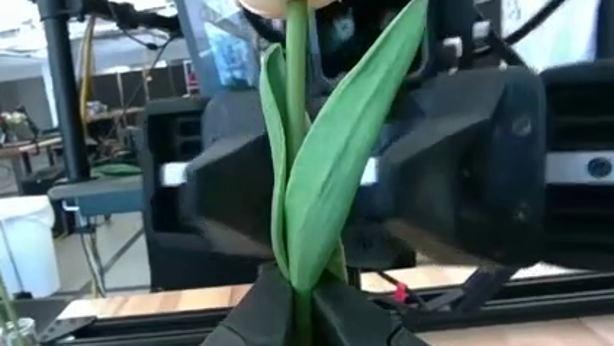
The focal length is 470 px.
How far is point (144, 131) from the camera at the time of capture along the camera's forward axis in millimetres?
191

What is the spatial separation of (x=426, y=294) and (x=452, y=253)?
0.496m

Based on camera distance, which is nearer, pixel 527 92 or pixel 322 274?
pixel 322 274

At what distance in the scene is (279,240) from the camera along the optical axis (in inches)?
3.73

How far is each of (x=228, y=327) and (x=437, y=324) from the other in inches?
20.29

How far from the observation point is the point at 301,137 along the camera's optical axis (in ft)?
0.334

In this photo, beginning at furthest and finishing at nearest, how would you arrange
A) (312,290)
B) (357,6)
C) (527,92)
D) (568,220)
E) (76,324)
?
(76,324) → (357,6) → (568,220) → (527,92) → (312,290)

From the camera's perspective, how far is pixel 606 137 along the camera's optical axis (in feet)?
0.503

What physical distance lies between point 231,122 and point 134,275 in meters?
3.056

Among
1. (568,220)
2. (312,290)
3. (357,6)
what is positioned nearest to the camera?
(312,290)

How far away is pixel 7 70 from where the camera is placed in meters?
4.488

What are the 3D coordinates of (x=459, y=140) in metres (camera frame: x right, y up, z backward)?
(0.037, 0.008, -0.121)

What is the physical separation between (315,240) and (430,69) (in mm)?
106

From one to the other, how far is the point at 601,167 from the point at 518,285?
1.633ft

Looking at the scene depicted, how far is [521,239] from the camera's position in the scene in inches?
5.54

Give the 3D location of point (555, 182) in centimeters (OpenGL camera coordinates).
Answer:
(7.6, -0.3, -15.3)

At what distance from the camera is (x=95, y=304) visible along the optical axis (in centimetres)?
66.3

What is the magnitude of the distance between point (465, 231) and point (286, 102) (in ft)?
0.189

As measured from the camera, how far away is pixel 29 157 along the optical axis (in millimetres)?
4289

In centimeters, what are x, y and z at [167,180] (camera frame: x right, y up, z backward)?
(-5.8, -0.3, -19.0)

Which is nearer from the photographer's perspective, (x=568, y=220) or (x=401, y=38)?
(x=401, y=38)

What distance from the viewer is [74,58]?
927 mm
